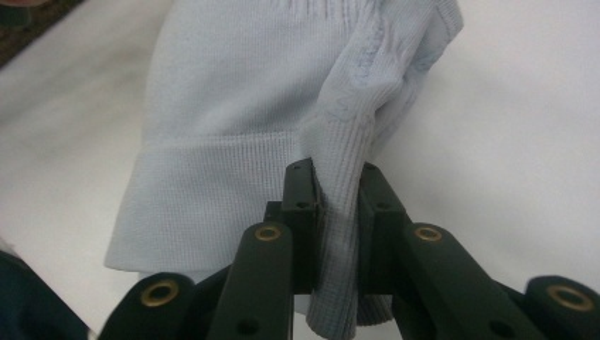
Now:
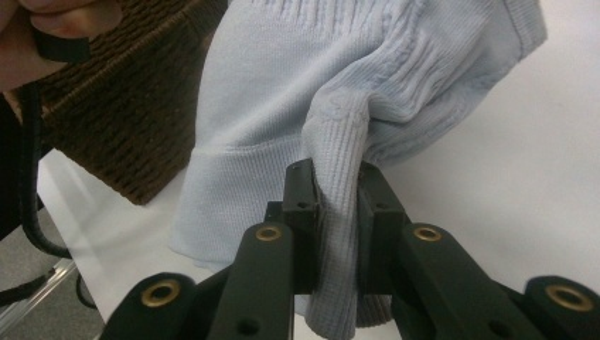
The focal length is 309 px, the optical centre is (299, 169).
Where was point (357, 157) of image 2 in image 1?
moved
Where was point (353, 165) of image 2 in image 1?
moved
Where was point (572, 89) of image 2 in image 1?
out of view
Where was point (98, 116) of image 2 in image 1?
out of view
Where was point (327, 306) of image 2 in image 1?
moved
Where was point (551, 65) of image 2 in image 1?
out of view
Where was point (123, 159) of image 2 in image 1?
out of view
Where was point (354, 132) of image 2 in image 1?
moved
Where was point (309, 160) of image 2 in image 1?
moved
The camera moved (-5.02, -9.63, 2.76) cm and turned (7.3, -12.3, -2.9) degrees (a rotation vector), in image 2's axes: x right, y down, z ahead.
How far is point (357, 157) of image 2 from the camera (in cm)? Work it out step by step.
Match in image 1: it moved, so can't triangulate
Estimated depth ≈ 9.1 cm
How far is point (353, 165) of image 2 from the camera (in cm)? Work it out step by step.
Match in image 1: it moved, so can't triangulate
Estimated depth ≈ 9.0 cm
